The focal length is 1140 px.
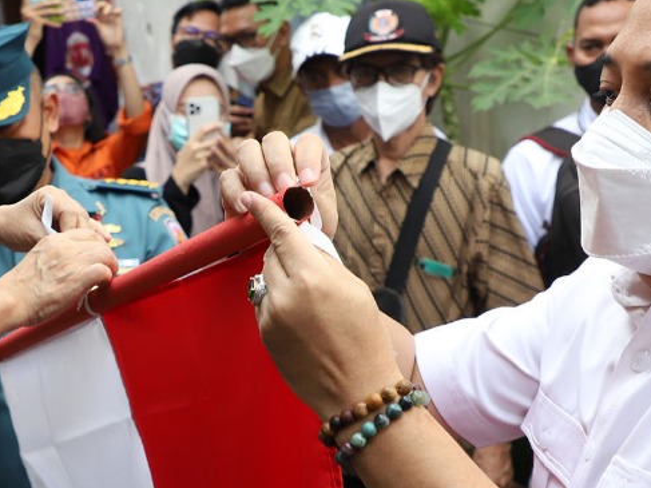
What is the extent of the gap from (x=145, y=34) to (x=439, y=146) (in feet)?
20.5

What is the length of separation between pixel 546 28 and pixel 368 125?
4.86ft

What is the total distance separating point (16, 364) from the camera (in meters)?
2.33

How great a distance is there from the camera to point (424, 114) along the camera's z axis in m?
4.07

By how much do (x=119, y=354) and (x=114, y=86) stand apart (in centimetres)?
571

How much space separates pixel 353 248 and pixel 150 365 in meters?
1.79

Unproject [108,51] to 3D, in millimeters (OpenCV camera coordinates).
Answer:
(-1258, -1119, 6600)

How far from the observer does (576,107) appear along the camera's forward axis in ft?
17.3

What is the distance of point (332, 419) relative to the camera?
1.41 m

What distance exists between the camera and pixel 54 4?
5.83 metres

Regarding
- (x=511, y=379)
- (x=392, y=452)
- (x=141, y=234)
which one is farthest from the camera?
(x=141, y=234)

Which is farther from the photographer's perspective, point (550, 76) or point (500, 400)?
point (550, 76)

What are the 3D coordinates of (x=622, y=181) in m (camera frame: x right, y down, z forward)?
(0.38, -0.08, 1.58)

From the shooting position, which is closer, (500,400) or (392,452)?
(392,452)

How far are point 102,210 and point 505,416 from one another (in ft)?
4.49

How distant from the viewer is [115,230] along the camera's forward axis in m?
2.84

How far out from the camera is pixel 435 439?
1321mm

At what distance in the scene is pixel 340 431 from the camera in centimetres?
139

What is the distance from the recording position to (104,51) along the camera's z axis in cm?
773

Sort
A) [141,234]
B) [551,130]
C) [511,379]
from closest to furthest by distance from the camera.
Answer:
[511,379] → [141,234] → [551,130]

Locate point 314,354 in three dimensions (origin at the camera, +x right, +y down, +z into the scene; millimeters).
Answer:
(-14, 138, 1420)

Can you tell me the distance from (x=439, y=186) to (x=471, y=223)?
0.17m
